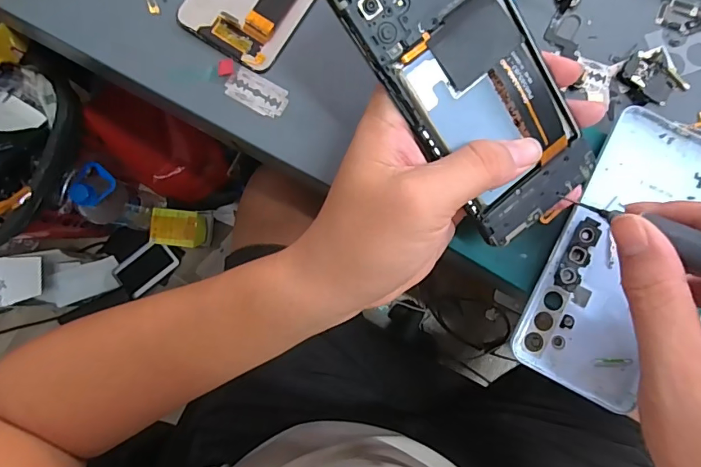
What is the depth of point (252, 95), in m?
0.290
